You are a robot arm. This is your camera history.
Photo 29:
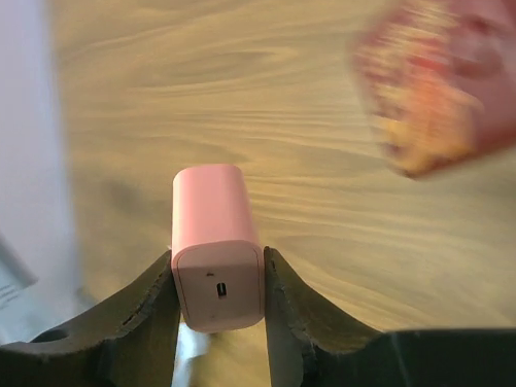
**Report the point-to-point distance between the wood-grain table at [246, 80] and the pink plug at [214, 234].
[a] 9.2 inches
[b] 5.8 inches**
[a]

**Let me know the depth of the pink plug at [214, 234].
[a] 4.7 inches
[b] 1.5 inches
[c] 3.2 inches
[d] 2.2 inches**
[a]

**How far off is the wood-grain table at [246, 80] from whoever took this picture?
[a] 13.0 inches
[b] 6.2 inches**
[a]

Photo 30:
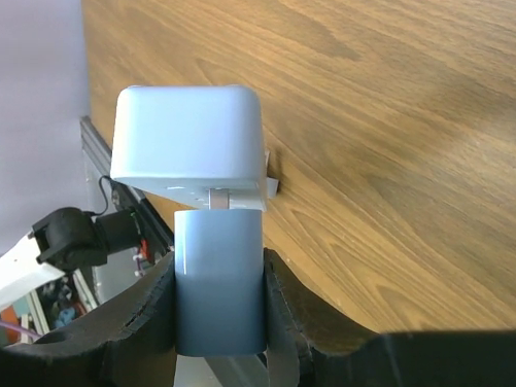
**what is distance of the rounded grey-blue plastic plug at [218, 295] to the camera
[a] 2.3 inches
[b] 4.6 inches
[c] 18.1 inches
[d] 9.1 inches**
[b]

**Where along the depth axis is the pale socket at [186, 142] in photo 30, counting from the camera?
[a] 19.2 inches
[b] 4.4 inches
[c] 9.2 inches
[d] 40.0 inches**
[b]

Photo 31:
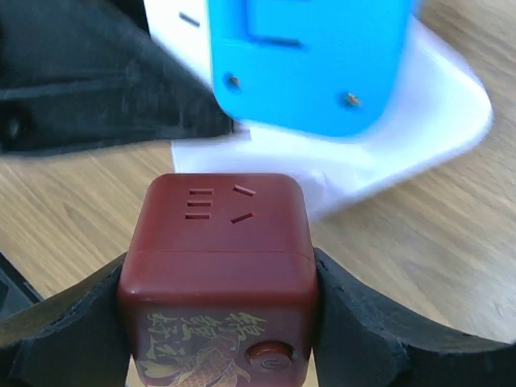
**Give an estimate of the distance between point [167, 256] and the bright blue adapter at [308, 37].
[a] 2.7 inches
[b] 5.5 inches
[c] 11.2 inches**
[a]

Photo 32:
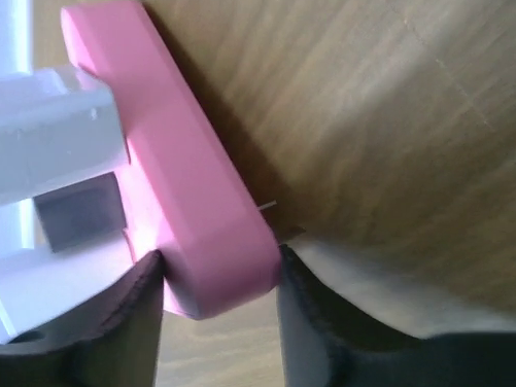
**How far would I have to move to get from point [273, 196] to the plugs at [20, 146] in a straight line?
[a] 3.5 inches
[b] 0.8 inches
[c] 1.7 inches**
[a]

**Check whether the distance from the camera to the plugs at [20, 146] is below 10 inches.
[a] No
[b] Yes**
[b]

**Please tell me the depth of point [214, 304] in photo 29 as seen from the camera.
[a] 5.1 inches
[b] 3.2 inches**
[a]

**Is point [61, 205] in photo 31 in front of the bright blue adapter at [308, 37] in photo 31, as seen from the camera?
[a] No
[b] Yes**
[a]

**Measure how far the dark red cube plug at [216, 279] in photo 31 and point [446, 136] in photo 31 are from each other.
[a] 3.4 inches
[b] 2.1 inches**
[a]

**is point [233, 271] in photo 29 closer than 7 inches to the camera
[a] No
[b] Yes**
[b]

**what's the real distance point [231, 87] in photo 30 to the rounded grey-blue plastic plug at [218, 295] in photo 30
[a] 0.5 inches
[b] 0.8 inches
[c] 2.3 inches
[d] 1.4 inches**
[c]

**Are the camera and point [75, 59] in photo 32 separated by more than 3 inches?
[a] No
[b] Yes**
[b]

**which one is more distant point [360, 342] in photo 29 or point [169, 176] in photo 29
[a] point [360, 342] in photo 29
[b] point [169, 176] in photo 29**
[b]

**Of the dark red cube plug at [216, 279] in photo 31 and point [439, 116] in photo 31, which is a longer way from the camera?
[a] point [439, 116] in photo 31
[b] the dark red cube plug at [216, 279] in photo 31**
[a]

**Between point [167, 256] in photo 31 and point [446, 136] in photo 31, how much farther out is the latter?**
0.8 inches

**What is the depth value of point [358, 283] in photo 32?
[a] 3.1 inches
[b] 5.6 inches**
[b]

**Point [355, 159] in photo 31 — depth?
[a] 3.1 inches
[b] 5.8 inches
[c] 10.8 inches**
[b]

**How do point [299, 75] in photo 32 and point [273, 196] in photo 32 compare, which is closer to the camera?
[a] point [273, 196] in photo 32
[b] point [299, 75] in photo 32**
[b]

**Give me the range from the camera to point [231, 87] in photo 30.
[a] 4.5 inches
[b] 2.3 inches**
[a]

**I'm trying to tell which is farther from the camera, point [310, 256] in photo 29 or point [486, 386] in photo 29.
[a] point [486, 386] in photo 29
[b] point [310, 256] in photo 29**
[b]

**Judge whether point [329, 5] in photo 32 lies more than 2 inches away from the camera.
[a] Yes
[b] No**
[a]

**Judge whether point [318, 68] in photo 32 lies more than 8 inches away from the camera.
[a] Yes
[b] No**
[b]

